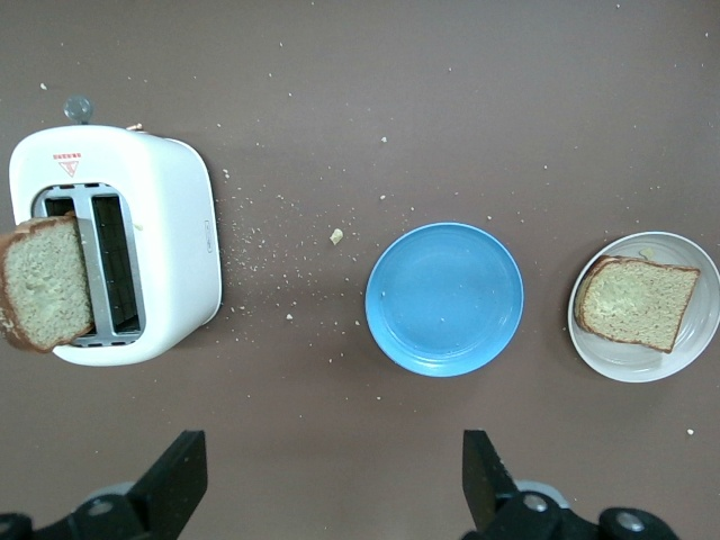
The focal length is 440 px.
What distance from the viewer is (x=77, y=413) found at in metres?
0.589

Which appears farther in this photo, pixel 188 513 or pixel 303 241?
pixel 303 241

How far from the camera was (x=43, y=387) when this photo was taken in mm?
582

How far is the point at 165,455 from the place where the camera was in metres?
0.130

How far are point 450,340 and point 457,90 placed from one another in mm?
310

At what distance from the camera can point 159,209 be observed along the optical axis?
39.1cm

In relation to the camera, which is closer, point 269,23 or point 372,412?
point 269,23

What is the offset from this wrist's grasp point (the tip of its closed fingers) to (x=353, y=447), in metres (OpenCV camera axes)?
(-0.003, 0.177, 0.439)

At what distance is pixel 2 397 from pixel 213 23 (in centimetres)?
56.1

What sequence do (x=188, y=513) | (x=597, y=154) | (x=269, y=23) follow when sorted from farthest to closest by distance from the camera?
(x=597, y=154), (x=269, y=23), (x=188, y=513)

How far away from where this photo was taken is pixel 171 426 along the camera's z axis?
0.595 metres

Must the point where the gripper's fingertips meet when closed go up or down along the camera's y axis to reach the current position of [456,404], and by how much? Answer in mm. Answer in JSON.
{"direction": "down", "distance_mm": 115}

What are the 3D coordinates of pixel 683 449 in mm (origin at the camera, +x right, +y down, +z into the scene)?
(451, 246, 610)

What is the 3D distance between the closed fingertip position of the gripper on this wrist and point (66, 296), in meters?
0.331

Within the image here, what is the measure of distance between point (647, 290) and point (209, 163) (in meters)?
0.570

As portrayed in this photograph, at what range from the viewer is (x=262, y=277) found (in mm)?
558

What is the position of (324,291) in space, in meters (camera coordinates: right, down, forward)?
(-0.050, 0.022, 0.563)

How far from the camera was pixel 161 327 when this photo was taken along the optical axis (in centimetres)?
40.4

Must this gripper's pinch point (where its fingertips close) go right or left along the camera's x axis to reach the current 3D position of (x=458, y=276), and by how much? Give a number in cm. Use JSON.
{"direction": "right", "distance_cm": 13.0}

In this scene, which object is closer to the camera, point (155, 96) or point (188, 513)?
point (188, 513)

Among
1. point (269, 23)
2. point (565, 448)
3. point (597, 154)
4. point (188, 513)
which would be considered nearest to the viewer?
point (188, 513)

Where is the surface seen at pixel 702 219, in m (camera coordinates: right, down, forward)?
(0.434, -0.071, 0.554)

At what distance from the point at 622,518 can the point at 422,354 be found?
477 millimetres

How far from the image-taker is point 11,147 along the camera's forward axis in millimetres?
525

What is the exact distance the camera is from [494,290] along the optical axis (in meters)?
0.554

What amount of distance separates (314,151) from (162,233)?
215mm

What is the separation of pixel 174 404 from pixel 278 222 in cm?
28.8
